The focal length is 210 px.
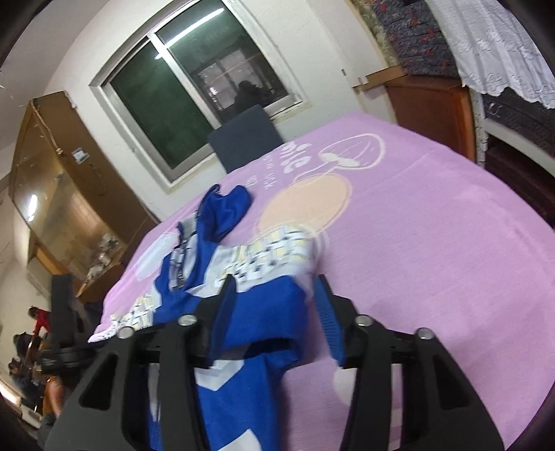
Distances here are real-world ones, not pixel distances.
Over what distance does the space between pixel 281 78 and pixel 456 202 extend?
1295 millimetres

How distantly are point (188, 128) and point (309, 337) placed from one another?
1508 mm

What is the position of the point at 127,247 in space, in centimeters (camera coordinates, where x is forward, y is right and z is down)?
(112.3, -94.3, 12.7)

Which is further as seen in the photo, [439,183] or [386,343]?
[439,183]

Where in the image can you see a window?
(201,90)

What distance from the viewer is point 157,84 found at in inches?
41.77

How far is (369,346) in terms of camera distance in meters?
0.060

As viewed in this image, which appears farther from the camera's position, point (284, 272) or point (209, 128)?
point (209, 128)

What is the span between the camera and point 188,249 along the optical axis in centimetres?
33.9

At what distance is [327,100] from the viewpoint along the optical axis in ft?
3.559

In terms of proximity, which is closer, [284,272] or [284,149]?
[284,272]

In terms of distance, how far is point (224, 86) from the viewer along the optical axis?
1.125m

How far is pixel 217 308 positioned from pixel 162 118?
159.2 centimetres

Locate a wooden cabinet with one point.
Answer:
(62, 215)

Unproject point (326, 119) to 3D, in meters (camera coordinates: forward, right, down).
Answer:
(1.154, 0.313, -0.651)

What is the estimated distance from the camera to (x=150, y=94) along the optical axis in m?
1.097

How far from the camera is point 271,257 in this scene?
0.220 m

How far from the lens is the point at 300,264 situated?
194 millimetres

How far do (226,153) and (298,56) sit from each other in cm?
73.7
